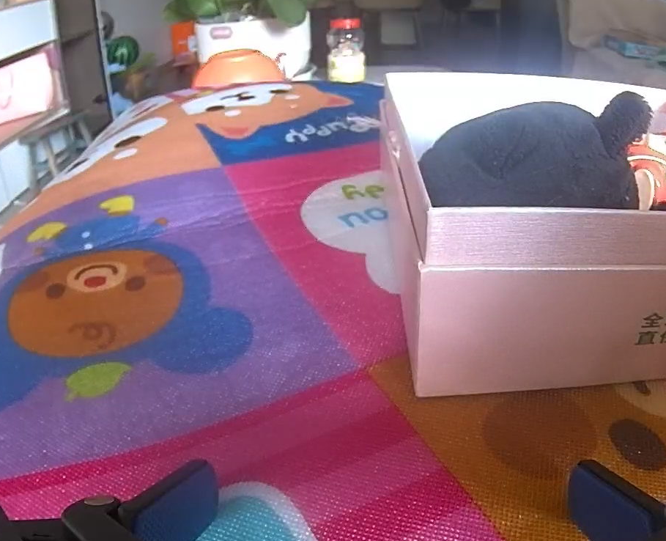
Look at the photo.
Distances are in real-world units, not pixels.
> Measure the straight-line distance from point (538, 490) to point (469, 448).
2.6 cm
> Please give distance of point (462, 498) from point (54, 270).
21.8 cm
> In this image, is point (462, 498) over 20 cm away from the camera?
no
